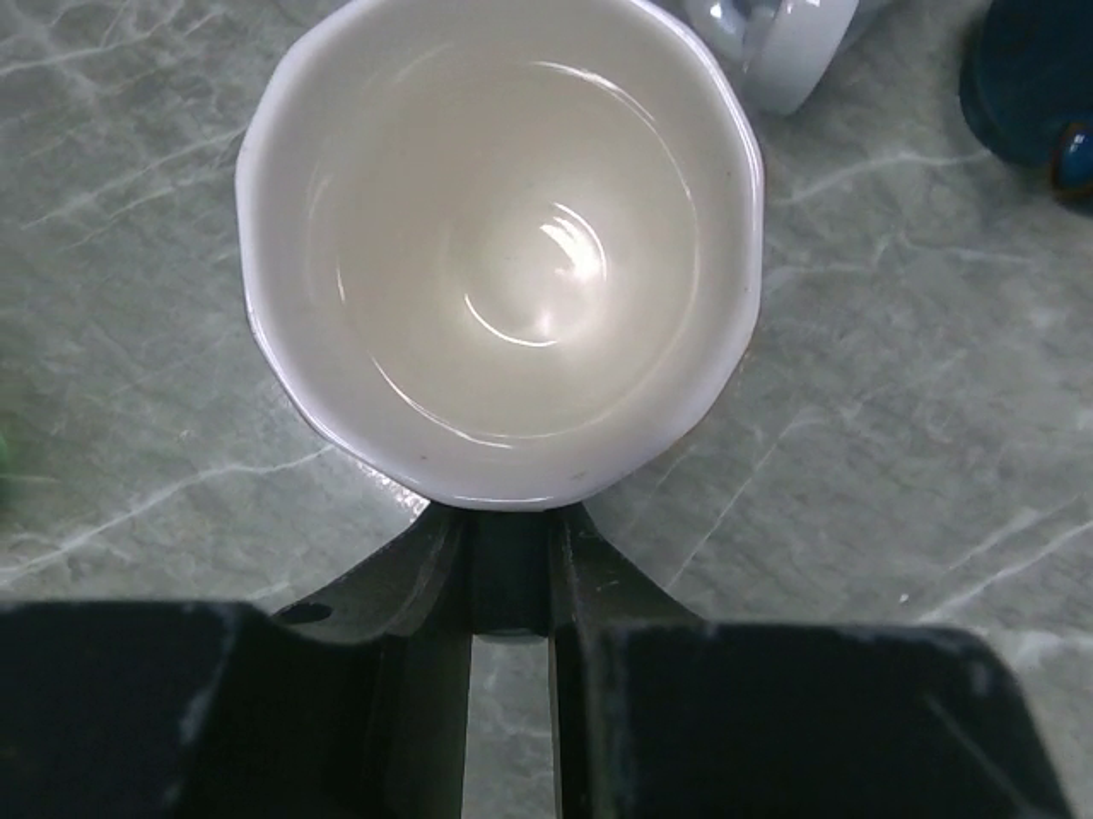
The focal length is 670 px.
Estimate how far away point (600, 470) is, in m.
0.103
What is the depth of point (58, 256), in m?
0.215
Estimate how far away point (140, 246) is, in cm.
21.5
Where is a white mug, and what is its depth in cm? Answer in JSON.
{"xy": [499, 197], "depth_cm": 10.8}
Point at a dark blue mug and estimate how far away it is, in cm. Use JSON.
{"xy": [1027, 77], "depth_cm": 17.4}
